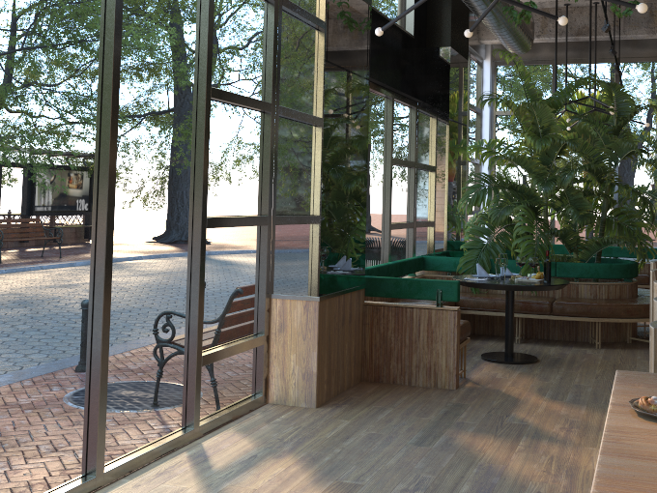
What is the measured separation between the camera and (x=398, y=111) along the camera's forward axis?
940 centimetres

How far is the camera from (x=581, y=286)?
30.5 feet

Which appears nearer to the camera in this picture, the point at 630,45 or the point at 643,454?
the point at 643,454

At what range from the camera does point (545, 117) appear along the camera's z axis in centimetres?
983

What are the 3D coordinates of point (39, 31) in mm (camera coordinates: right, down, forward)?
(-1328, -986, 3910)

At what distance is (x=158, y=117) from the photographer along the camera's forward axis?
489 centimetres

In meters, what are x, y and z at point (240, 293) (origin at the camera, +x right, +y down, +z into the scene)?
(-0.60, 0.31, 5.98)

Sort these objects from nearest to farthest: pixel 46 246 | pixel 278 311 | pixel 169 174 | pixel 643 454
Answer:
1. pixel 643 454
2. pixel 46 246
3. pixel 169 174
4. pixel 278 311

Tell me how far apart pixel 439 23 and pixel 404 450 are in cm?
600

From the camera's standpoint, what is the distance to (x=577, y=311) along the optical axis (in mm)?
8824

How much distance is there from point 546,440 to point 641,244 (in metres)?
5.55

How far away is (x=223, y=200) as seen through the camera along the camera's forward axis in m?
5.68

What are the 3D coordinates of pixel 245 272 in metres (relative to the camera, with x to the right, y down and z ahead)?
(-0.57, 0.17, 6.04)

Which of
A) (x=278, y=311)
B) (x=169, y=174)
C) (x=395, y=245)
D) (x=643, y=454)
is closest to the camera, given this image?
(x=643, y=454)

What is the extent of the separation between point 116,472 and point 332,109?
9.59ft

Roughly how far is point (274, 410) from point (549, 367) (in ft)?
9.54

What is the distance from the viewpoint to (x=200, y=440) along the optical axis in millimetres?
5375

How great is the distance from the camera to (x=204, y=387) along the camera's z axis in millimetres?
5581

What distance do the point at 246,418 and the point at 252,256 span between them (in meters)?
1.09

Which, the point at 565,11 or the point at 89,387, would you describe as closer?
the point at 89,387

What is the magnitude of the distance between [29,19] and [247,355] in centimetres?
301

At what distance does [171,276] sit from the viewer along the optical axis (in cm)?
513
